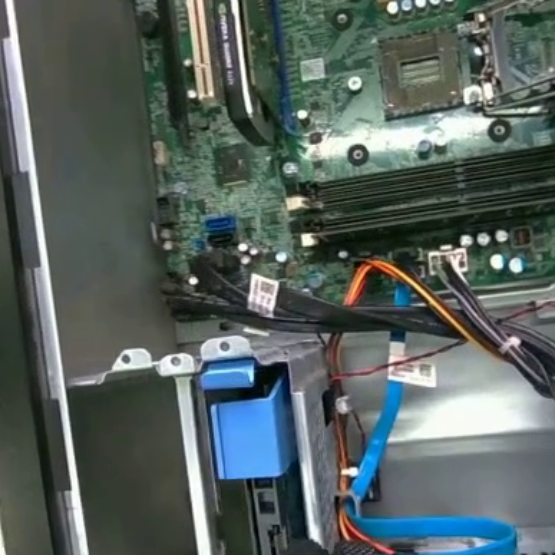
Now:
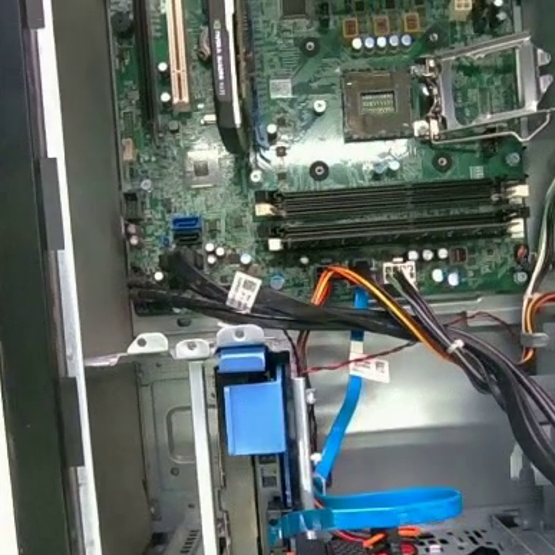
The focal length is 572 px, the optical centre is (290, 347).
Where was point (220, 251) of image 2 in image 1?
[253, 251]
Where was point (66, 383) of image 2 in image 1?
[49, 405]
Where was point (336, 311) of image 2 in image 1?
[367, 311]
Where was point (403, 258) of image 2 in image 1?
[453, 245]
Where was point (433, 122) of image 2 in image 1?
[487, 86]
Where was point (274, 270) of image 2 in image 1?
[314, 267]
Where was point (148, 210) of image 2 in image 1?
[183, 213]
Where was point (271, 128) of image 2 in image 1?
[302, 113]
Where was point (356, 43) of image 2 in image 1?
[392, 8]
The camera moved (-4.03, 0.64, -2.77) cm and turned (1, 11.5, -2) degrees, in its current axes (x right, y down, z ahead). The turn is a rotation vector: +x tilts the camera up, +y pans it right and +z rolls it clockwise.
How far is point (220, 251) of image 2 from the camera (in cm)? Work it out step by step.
In image 1: (253, 251)
Lens distortion: small
Corrected for the turn = (253, 251) rotated by (-1, -11.5, 2) degrees = (138, 255)
Disparity in x = 138 − 220 = -82 px
Pixels from centre = 138 − 290 = -152 px
Depth = (focal length × move right − pixels from centre × move ahead) / disparity = (572 × (-4.03) − (-152) × (-2.77)) / (-82) = (-2305.16 − 421.04) / (-82) = -2726.2 / (-82) = 33.2 cm
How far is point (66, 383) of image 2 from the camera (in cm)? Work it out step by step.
In image 1: (49, 405)
Lens distortion: small
Corrected for the turn = (49, 405) rotated by (-1, -11.5, 2) degrees = (-104, 411)
Disparity in x = -104 − 66 = -170 px
Pixels from centre = -104 − 290 = -394 px
Depth = (focal length × move right − pixels from centre × move ahead) / disparity = (572 × (-4.03) − (-394) × (-2.77)) / (-170) = (-2305.16 − 1091.38) / (-170) = -3396.54 / (-170) = 20.0 cm
